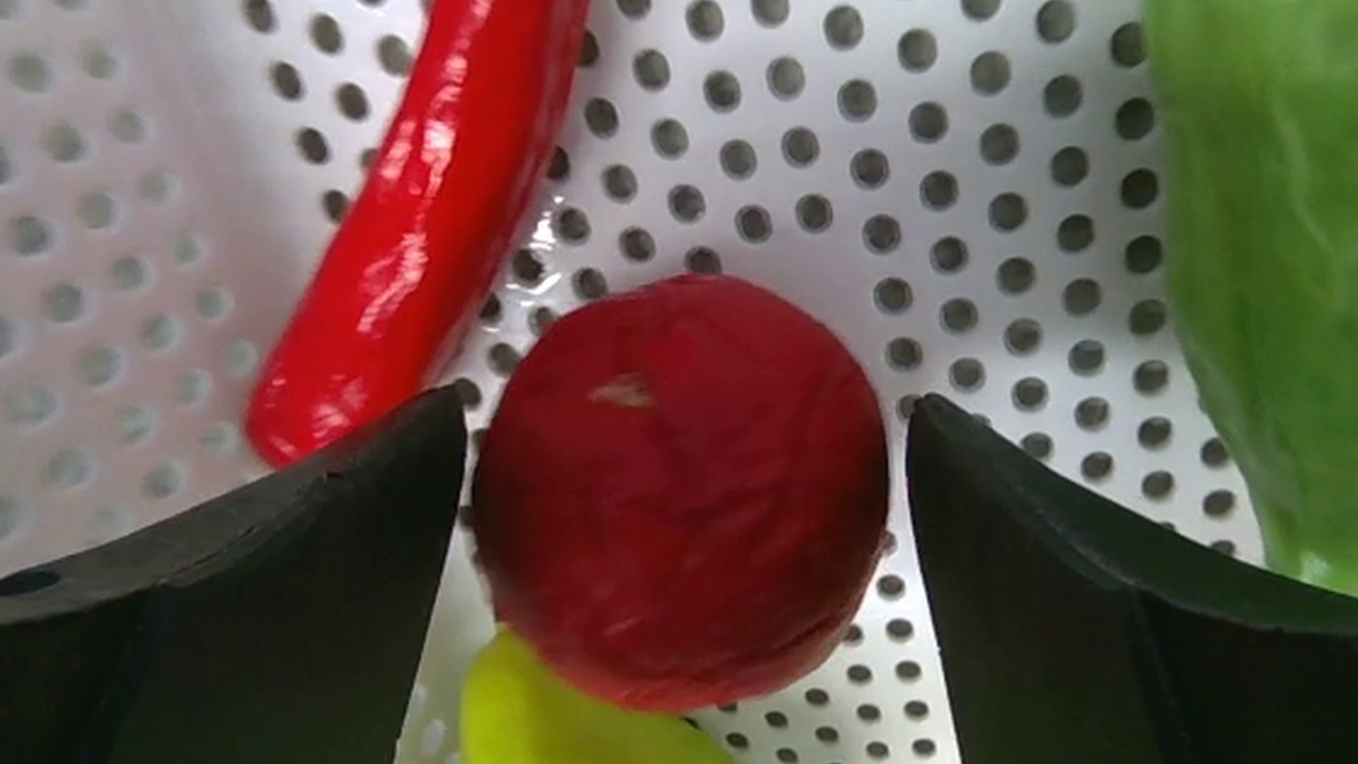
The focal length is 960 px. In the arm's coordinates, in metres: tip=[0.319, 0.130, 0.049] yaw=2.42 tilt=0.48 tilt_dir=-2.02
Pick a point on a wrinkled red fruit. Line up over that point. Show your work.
Wrinkled red fruit: at (680, 485)
Where the gripper would land: (678, 415)
Gap right in the picture ≈ 0.004 m
Gap up in the picture ≈ 0.003 m
Picture right, in the arm's axes = (cos(yaw), sin(yaw)) = (cos(2.42), sin(2.42)) = (-0.751, 0.661)
Picture up, in the arm's axes = (-sin(yaw), cos(yaw)) = (-0.661, -0.751)
Move = gap right × picture right + gap up × picture up = 0.004 × (-0.751, 0.661) + 0.003 × (-0.661, -0.751) = (-0.005, 0.000) m
New position = tip + move = (0.319, 0.130) + (-0.005, 0.000) = (0.314, 0.130) m
Distance to move = √((-0.005)² + 0.000²) = 0.005 m
Lined up to begin with (within 0.02 m)? 0.005 < 0.02, so yes
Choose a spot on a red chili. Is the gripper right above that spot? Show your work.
Red chili: at (414, 254)
Where the gripper would land: (678, 415)
Gap right in the picture ≈ -0.042 m
Gap up in the picture ≈ 0.023 m
Picture right, in the arm's axes = (cos(yaw), sin(yaw)) = (cos(2.42), sin(2.42)) = (-0.751, 0.661)
Picture up, in the arm's axes = (-sin(yaw), cos(yaw)) = (-0.661, -0.751)
Move = gap right × picture right + gap up × picture up = -0.042 × (-0.751, 0.661) + 0.023 × (-0.661, -0.751) = (0.016, -0.045) m
New position = tip + move = (0.319, 0.130) + (0.016, -0.045) = (0.335, 0.085) m
Distance to move = √(0.016² + (-0.045)²) = 0.048 m
Lined up (within 0.02 m)? 0.048 ≥ 0.02, so no
